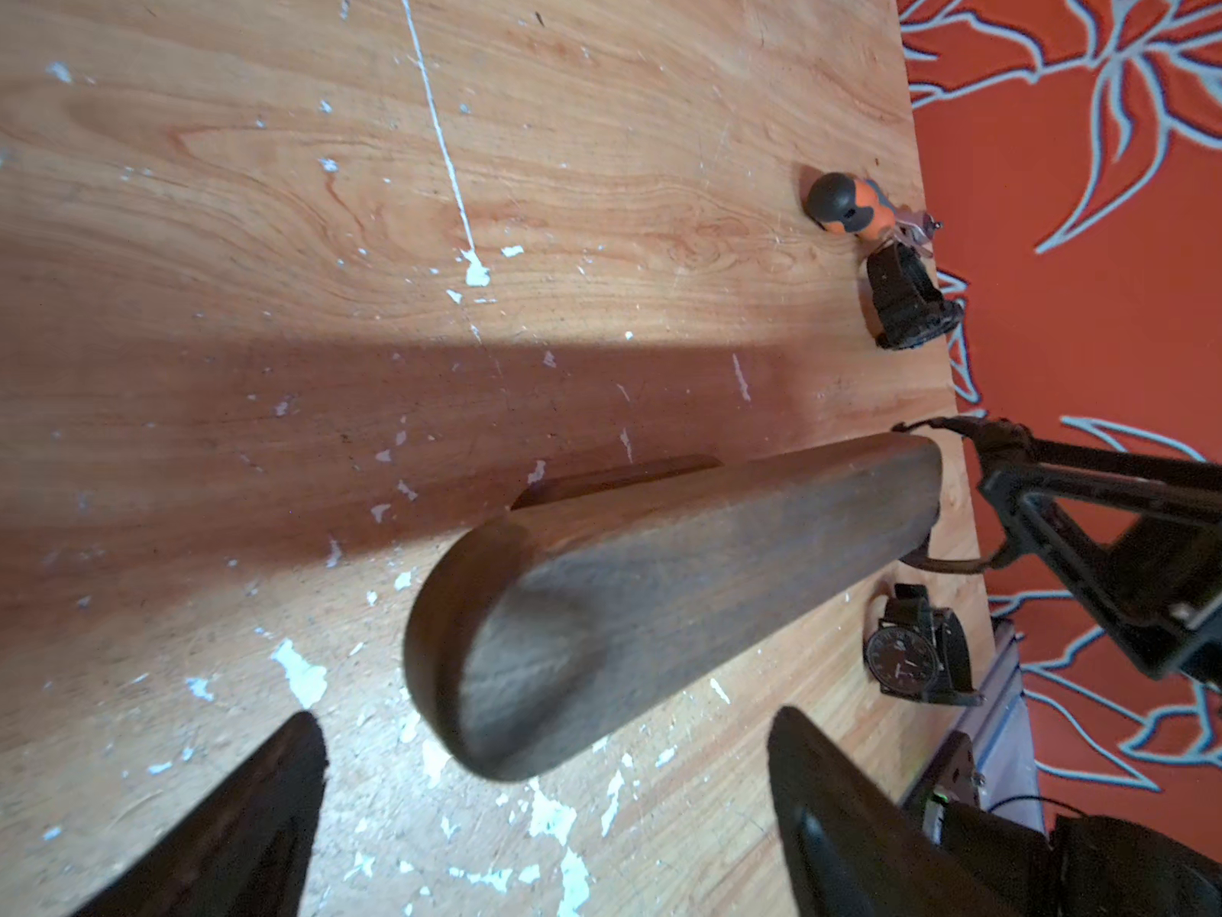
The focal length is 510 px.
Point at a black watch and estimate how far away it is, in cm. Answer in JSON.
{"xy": [917, 657], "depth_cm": 33.7}
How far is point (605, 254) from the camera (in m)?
0.240
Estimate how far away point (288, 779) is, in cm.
8.3
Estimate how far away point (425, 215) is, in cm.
18.6
